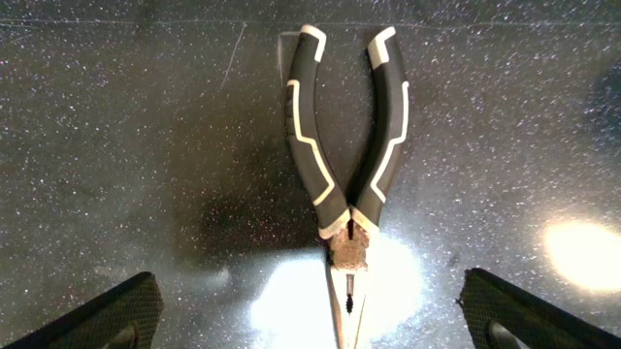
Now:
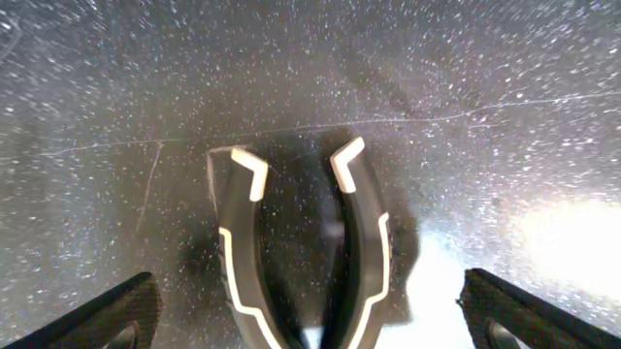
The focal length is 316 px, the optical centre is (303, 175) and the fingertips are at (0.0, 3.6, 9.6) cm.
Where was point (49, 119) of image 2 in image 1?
out of view
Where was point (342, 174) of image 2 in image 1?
[379, 48]
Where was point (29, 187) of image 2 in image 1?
[145, 46]
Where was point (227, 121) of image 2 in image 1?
[295, 13]
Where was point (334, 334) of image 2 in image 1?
[361, 178]
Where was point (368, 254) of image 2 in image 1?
[393, 106]
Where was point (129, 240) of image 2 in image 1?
[215, 94]
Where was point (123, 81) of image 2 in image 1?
out of view
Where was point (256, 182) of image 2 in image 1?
[319, 48]
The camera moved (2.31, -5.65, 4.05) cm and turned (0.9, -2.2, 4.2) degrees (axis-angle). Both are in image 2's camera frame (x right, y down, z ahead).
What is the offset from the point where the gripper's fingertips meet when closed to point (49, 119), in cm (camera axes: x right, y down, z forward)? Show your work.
In image 1: out of view, so can't triangulate
Depth ≈ 10.8 cm
Right of the camera = (x − centre x) × depth ÷ focal length = (49 − 303) × 10.8 ÷ 316 = -8.7 cm
Down from the camera = (y − centre y) × depth ÷ focal length = (119 − 175) × 10.8 ÷ 316 = -1.9 cm
From the fingertips = (right, down, depth) − fingertips = (-8.7, -1.9, 10.8) − (0.0, 3.6, 9.6) = (-8.7, -5.5, 1.2) cm
Would closing now pinch that exact spot? no
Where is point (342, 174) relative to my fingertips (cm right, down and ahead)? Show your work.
In image 1: (379, 48)
Lens distortion: small
Without the rotation = (379, 48) rotated by (-0.9, 2.2, -4.2) degrees = (382, 47)
Parallax in y = 47 − 174 = -127 px
Pixels from centre = 47 − 175 = -128 px
Depth = (focal length × move down − pixels from centre × move ahead) ÷ parallax = (316 × (-5.65) − (-128) × 4.05) ÷ (-127) = (-1785.4 − (-518.4)) ÷ (-127) = -1267 ÷ (-127) = 10.0 cm
Right of the camera = (x − centre x) × depth ÷ focal length = (342 − 303) × 10.0 ÷ 316 = 1.2 cm
Down from the camera = (y − centre y) × depth ÷ focal length = (174 − 175) × 10.0 ÷ 316 = 0.0 cm
From the fingertips = (right, down, depth) − fingertips = (1.2, 0.0, 10.0) − (0.0, 3.6, 9.6) = (1.2, -3.6, 0.4) cm
Would closing now pinch that exact spot? no
